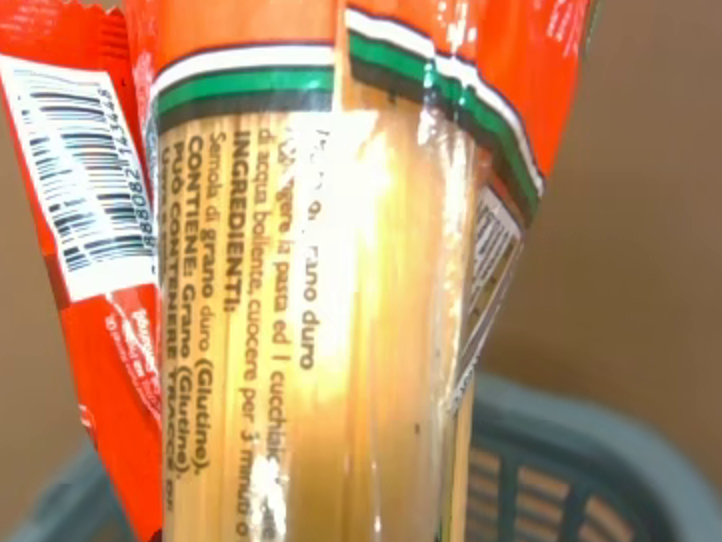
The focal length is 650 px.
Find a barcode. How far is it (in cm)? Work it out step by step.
Location: (63, 103)
Edges: (52, 66), (121, 288)
Size in the image = sqrt((121 - 52)^2 + (288 - 66)^2) = 232 px
Actual size: about 3.8 cm
Distance = focal length * actual size / size in the image = 650 * 3.8 / 232 = 10.6 cm
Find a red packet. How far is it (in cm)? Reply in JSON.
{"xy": [59, 41], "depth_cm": 10.7}
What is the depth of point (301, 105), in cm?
5.7
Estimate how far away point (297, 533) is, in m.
0.058
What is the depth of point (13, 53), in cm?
10.5
